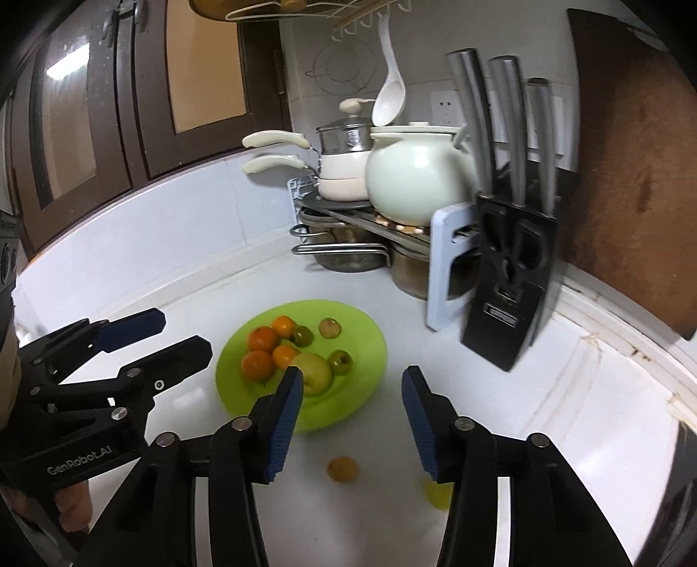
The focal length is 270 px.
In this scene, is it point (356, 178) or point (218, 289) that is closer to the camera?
point (356, 178)

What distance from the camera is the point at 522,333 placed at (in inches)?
9.96

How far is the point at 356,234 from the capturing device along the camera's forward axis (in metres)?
0.460

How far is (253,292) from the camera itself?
49.6 cm

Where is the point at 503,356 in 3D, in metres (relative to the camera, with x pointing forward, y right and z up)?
(0.282, 0.182, -0.069)

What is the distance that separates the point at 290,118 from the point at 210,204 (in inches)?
11.32

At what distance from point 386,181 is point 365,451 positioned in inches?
11.82

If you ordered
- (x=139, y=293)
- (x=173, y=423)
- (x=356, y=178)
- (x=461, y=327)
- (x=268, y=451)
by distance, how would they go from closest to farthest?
(x=268, y=451) < (x=173, y=423) < (x=461, y=327) < (x=356, y=178) < (x=139, y=293)

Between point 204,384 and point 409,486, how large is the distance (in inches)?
11.33

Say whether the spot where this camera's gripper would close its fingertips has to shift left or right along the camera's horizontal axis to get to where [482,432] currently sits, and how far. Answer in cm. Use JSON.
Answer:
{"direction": "right", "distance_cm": 3.8}

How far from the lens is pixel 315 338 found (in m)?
0.370

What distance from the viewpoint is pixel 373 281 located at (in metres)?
0.485

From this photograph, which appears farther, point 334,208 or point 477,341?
point 334,208

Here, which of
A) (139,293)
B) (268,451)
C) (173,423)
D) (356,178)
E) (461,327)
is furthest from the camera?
(139,293)

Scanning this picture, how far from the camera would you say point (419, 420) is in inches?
3.44

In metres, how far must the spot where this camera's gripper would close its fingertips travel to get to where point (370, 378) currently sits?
0.169

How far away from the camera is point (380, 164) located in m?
0.298

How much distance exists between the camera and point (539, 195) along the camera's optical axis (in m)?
0.166

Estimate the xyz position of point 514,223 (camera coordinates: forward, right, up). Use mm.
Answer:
(193, 139, 65)

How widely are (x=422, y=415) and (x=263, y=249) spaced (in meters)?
0.569

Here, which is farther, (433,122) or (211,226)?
(211,226)

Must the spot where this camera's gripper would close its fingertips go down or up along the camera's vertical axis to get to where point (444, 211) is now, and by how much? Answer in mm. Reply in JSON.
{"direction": "up", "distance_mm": 128}

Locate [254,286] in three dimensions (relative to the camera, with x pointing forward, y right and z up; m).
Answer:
(0.512, -0.196, 0.025)

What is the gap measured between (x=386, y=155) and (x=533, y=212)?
18.3 cm

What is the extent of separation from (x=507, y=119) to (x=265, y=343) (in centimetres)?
35.3

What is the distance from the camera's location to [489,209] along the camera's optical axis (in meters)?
0.206

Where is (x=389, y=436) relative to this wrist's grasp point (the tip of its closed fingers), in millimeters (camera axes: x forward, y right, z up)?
(117, 36, -103)
